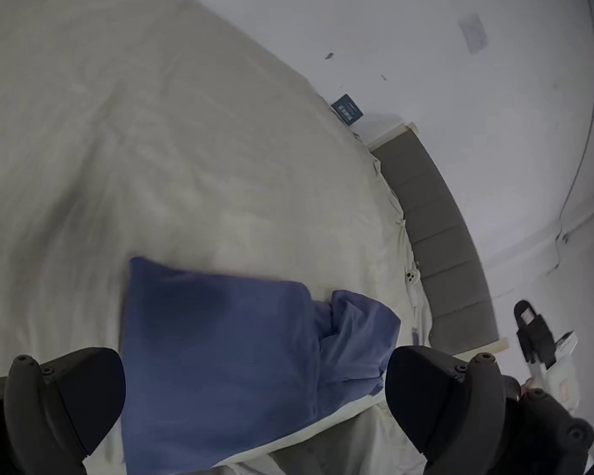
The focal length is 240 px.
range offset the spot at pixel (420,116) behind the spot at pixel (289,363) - 38.0 inches
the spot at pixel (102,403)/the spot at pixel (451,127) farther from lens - the spot at pixel (451,127)
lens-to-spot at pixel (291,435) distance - 8.8 inches
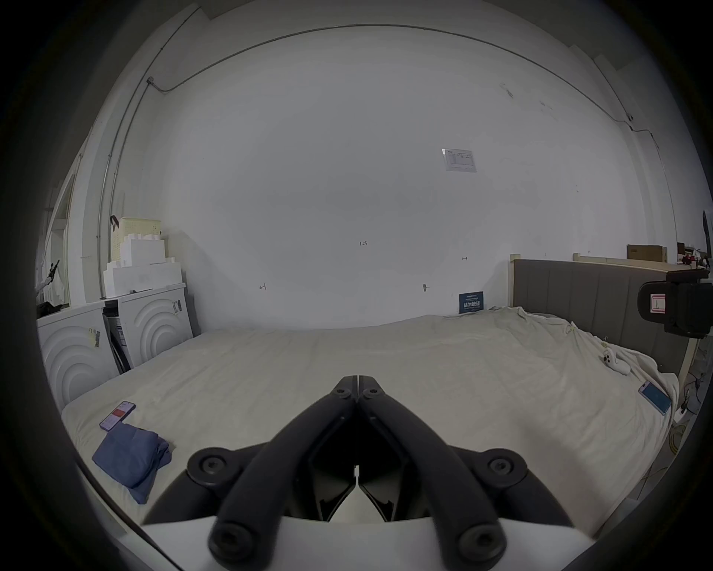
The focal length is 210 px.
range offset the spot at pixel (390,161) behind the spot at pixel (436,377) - 21.0 inches
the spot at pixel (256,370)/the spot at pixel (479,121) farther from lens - the spot at pixel (479,121)
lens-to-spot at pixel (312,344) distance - 35.6 inches
